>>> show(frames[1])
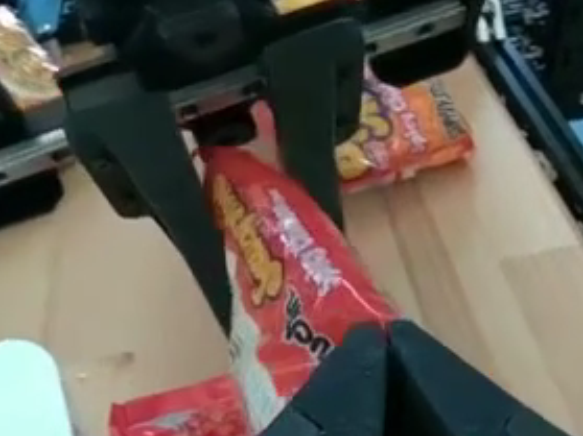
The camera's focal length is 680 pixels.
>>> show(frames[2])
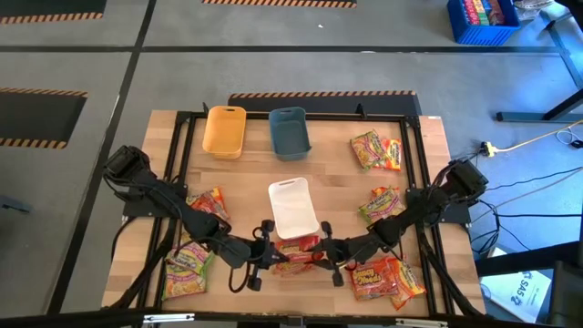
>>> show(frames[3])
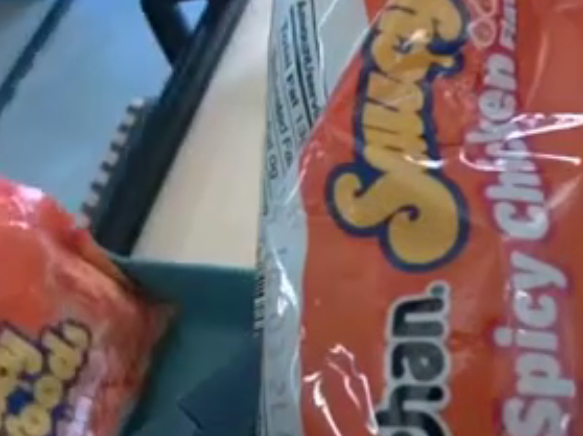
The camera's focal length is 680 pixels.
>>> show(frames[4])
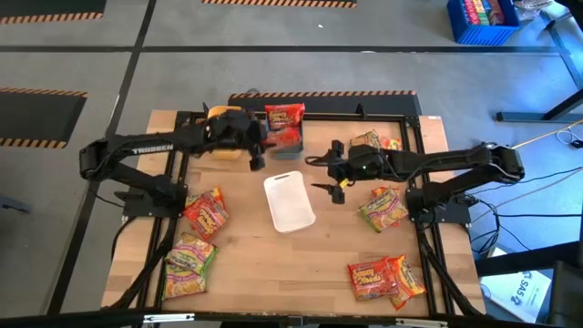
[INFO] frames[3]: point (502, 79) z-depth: 6.9cm.
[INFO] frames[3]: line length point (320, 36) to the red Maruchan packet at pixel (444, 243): 2.9cm.
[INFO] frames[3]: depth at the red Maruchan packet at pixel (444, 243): 6.4cm.
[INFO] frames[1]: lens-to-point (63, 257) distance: 38.8cm.
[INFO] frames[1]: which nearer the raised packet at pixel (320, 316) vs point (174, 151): The raised packet at pixel (320, 316).
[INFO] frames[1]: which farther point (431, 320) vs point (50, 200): Point (431, 320).
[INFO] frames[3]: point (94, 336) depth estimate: 31.9cm.
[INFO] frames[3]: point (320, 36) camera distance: 7.8cm.
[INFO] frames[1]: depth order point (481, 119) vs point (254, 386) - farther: Point (481, 119).
